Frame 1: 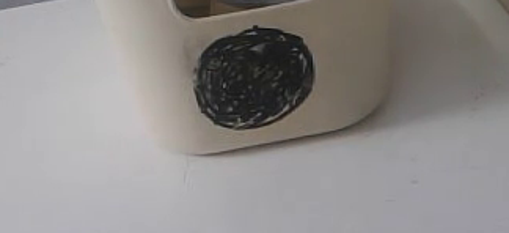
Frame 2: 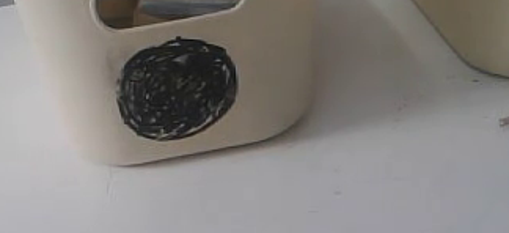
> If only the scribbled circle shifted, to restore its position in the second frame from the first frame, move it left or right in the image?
Left
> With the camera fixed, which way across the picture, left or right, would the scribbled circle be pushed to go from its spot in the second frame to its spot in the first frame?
Right
